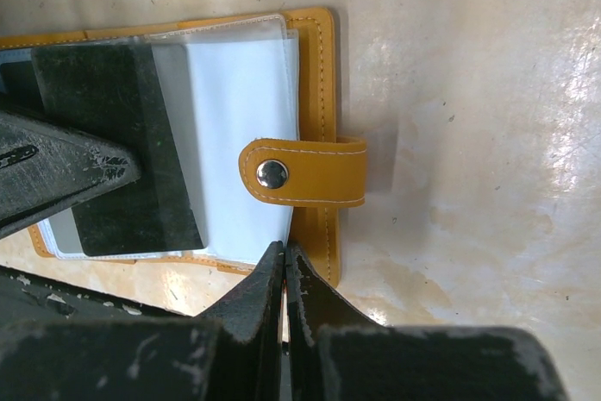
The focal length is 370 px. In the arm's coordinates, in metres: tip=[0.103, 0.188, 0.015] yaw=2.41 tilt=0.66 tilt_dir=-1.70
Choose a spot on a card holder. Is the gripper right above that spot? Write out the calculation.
Card holder: at (324, 159)
Spot straight below the gripper: (291, 242)
Gap right in the picture ~ 0.020 m
Gap up in the picture ~ 0.041 m
Picture right, in the arm's axes = (cos(yaw), sin(yaw)) = (cos(2.41), sin(2.41)) = (-0.744, 0.668)
Picture up, in the arm's axes = (-sin(yaw), cos(yaw)) = (-0.668, -0.744)
Move = gap right * picture right + gap up * picture up = 0.020 * (-0.744, 0.668) + 0.041 * (-0.668, -0.744) = (-0.042, -0.017) m
Goal = tip + move = (0.103, 0.188) + (-0.042, -0.017) = (0.061, 0.171) m
Distance to move = sqrt((-0.042)**2 + (-0.017)**2) = 0.045 m
Lined up (within 0.02 m)? 0.045 >= 0.02, so no
